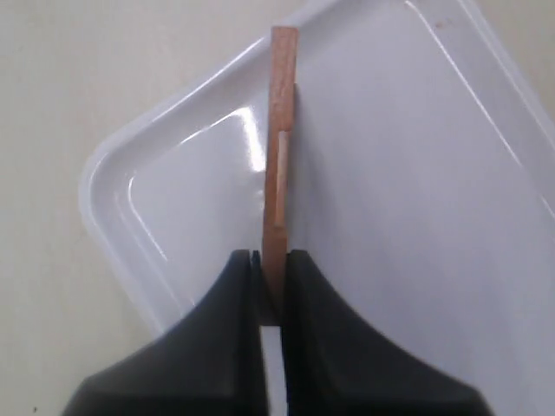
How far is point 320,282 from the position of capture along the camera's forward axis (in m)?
0.10

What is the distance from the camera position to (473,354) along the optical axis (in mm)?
194

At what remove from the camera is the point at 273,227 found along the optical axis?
11.6 centimetres

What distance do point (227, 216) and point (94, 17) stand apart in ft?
0.36

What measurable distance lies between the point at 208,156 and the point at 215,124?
0.050 ft

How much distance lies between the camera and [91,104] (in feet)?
0.66

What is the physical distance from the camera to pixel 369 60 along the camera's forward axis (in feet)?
0.64

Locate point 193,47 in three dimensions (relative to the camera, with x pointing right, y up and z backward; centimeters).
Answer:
(-3.8, 6.5, -19.8)

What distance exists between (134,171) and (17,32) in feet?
0.28

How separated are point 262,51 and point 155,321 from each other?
0.13 m

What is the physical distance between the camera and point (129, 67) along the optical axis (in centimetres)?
19.9

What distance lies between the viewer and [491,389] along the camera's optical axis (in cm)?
19.4

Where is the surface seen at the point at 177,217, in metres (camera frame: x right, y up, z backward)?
(-0.046, -0.013, -0.198)

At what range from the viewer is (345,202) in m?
0.20

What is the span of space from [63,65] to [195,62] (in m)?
0.06

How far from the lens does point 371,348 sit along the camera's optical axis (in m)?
0.07

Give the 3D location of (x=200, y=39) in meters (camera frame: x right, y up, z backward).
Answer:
(-0.035, 0.069, -0.198)

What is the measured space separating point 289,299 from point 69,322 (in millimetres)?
155
